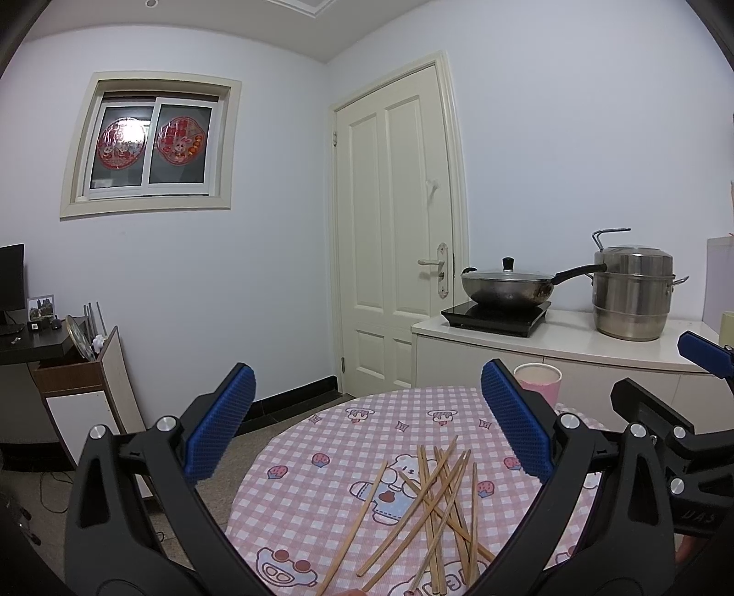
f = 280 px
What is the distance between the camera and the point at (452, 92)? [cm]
110.8
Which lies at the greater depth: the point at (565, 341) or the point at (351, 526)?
point at (565, 341)
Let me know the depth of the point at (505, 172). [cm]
101.3
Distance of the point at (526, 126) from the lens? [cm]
90.8
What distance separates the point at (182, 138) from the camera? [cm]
122.4
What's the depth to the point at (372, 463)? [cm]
34.0
